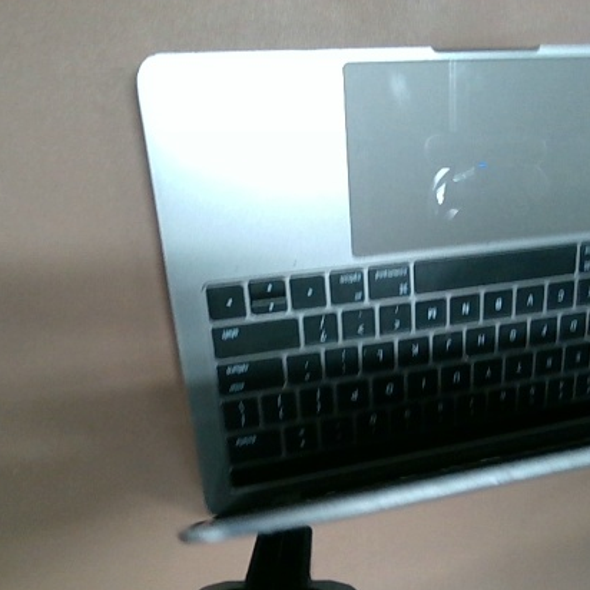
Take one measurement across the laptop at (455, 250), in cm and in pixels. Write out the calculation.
Real span ≈ 22.3 cm
Edge pixels: (442, 50), (471, 489)
Apparent span = sqrt((471 - 442)^2 + (489 - 50)^2) = 440 px
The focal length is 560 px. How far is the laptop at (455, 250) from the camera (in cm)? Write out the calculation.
Depth = focal length * real span / apparent span = 560 * 22.3 / 440 = 28.4 cm
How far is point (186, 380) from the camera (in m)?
0.258
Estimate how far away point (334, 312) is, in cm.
26.7
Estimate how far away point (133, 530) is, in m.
0.282
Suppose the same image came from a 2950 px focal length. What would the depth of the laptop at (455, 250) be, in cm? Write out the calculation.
Depth = focal length * real span / apparent span = 2950 * 22.3 / 440 = 149.5 cm
